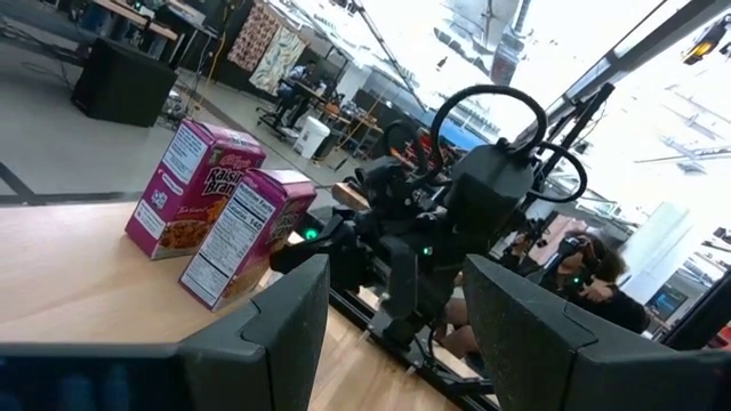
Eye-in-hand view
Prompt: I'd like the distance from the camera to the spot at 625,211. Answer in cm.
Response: around 438.1 centimetres

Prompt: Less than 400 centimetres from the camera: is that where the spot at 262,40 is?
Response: no

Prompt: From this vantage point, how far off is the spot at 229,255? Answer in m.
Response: around 0.301 metres

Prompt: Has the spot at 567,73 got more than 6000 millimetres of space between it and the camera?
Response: no

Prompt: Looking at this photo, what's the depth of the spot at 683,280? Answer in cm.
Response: around 407.5 centimetres

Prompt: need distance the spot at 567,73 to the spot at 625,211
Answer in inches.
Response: around 70.1 inches

